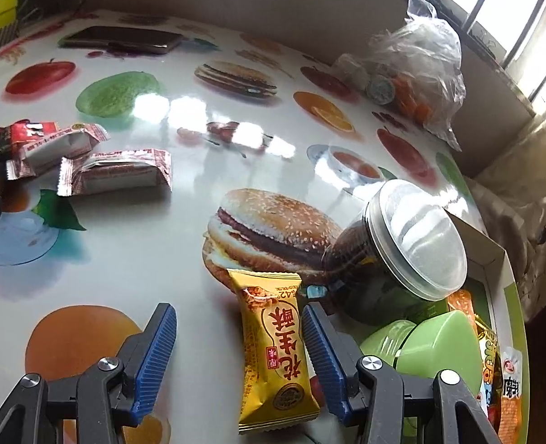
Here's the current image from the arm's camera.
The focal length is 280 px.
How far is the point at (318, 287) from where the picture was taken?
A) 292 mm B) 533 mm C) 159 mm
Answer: C)
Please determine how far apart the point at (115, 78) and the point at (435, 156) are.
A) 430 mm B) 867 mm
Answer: A)
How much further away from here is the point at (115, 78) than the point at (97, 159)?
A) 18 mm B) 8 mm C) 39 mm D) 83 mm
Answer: D)
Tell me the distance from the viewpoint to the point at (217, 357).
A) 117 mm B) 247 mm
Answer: A)
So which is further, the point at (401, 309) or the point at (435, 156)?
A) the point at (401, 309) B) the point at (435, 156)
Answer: B)
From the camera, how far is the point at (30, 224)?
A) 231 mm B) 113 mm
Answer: B)
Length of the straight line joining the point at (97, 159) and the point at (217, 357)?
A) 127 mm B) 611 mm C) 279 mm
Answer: A)
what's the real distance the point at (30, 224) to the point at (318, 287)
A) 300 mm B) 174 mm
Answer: B)
